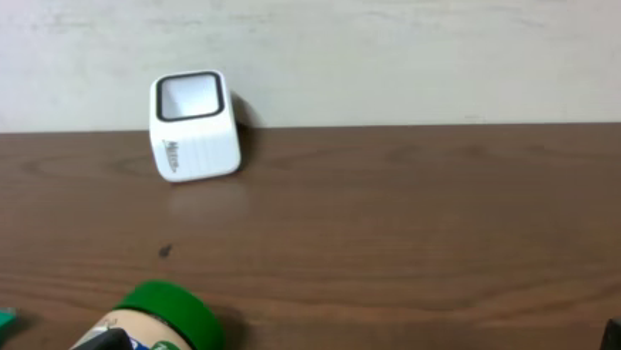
Say the depth of pixel (100, 69).
Answer: 24.7 inches
Is it more than 8 inches from the camera to pixel (263, 275)? Write 1 for yes and 0 for no.
Answer: 1
Determine whether pixel (54, 12) is positioned farther from the camera than pixel (408, 160). Write 1 for yes and 0 for no.
Answer: 1
Identify whichever of pixel (93, 295) and pixel (454, 94) lies farther from the camera.
Answer: pixel (454, 94)
Depth of pixel (243, 101) from the viewer?
Answer: 24.3 inches
